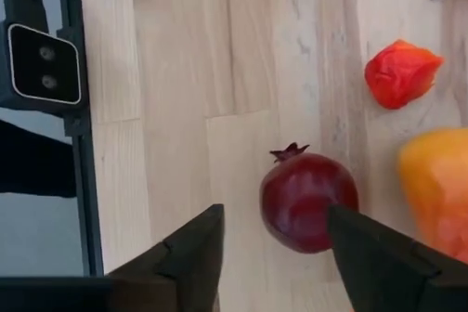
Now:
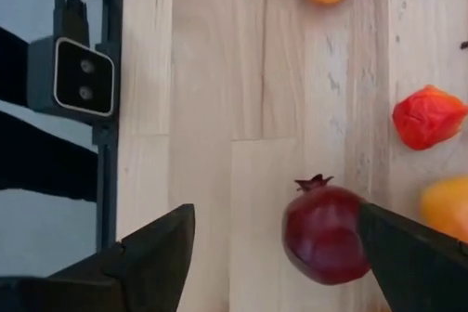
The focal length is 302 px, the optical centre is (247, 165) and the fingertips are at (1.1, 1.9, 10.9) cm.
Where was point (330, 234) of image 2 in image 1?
[307, 202]
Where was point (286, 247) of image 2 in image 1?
[264, 220]
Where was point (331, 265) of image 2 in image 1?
[310, 234]
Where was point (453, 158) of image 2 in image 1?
[429, 114]
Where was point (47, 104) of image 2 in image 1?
[8, 96]
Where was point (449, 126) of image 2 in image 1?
[422, 81]
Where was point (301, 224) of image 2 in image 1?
[277, 195]
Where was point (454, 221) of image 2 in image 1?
[430, 177]
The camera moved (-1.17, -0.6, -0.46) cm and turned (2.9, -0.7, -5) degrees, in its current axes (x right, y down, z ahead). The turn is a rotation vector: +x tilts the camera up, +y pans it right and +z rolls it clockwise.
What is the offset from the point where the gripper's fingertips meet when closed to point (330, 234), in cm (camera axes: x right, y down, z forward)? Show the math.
Same point in image 1: (307, 202)
Lens distortion: small
Without the rotation = (307, 202) rotated by (-2.9, 0.7, 5) degrees = (307, 223)
Shift in x = 307 - 330 = -23 px
Pixels from centre = 307 - 247 = 60 px
Depth = (focal length * move right - pixels from centre * move ahead) / shift = (302 * (-1.17) - 60 * (-0.46)) / (-23) = (-353.34 - (-27.6)) / (-23) = -325.74 / (-23) = 14.2 cm
Right of the camera = (x - centre x) * depth / focal length = (330 - 247) * 14.2 / 302 = 3.9 cm
Down from the camera = (y - centre y) * depth / focal length = (234 - 165) * 14.2 / 302 = 3.2 cm
Offset = (right, down, depth) - fingertips = (3.9, 3.2, 14.2) - (1.1, 1.9, 10.9) = (2.8, 1.3, 3.3) cm
Between the fingers? no
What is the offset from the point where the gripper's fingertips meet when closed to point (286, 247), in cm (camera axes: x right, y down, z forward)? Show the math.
Same point in image 1: (264, 220)
Lens distortion: small
Without the rotation = (264, 220) rotated by (-2.9, 0.7, 5) degrees = (262, 237)
Shift in x = 262 - 286 = -24 px
Pixels from centre = 262 - 247 = 15 px
Depth = (focal length * move right - pixels from centre * move ahead) / shift = (302 * (-1.17) - 15 * (-0.46)) / (-24) = (-353.34 - (-6.9)) / (-24) = -346.44 / (-24) = 14.4 cm
Right of the camera = (x - centre x) * depth / focal length = (286 - 247) * 14.4 / 302 = 1.9 cm
Down from the camera = (y - centre y) * depth / focal length = (247 - 165) * 14.4 / 302 = 3.9 cm
Offset = (right, down, depth) - fingertips = (1.9, 3.9, 14.4) - (1.1, 1.9, 10.9) = (0.8, 2.0, 3.5) cm
Between the fingers? no
